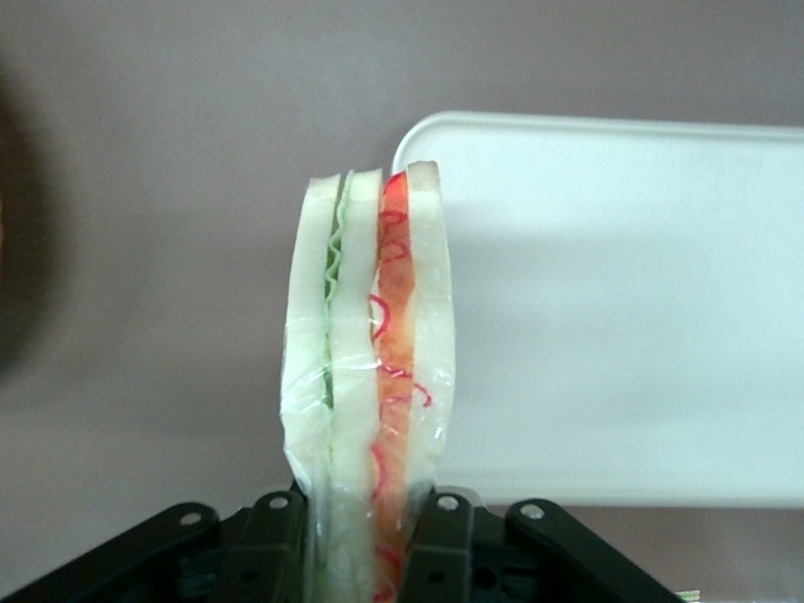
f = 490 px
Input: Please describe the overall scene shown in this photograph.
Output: A black gripper holds a wrapped sandwich with white bread and visible green and reddish-orange layers. A white, rounded-corner tray lies on a plain greyish surface to the right, and part of a dark, blurred object appears at the left edge.
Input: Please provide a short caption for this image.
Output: Gripper holding a wrapped sandwich beside a tray
Input: Does the cream tray at (653, 314) appear on the left or right relative to the tool tip?
Output: Right
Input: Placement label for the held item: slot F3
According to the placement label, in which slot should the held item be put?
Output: The held item should be put in slot F3.
Input: How far off is the sandwich at (368, 377) from the hand's fingertips? Give it in inches.
Output: 2.4 inches
Input: How far must I push the gripper forward so the fingertips line up with the cream tray at (653, 314)? Give it in inches.
Output: 6.8 inches
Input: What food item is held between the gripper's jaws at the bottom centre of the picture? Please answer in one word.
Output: Sandwich
